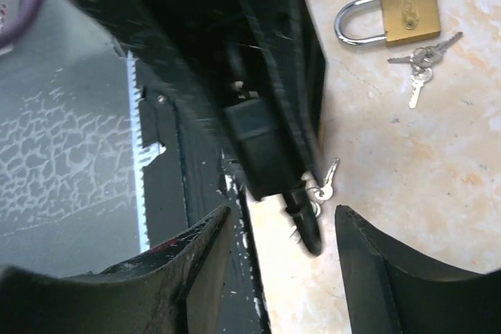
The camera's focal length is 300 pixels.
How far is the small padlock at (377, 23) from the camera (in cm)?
29.7
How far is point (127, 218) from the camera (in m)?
0.35
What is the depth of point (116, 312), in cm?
5.0
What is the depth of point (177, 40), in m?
0.13
